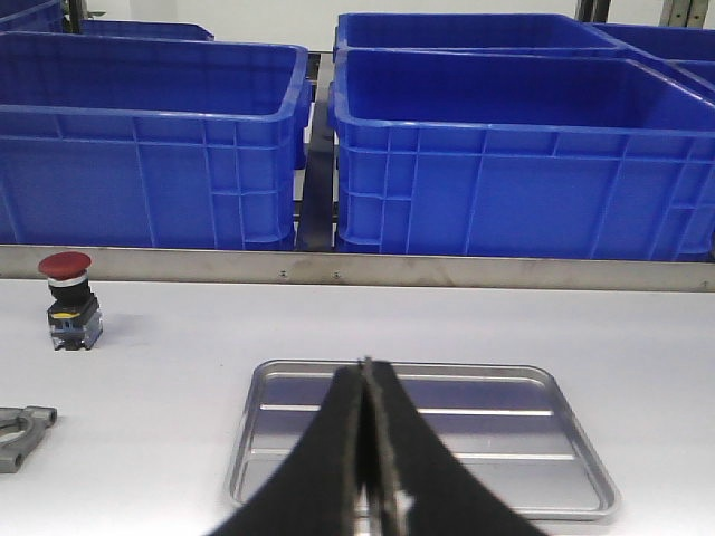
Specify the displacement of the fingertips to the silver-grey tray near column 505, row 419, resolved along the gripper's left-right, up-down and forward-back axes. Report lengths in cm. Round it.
right: 11 cm / down: 18 cm / forward: 24 cm
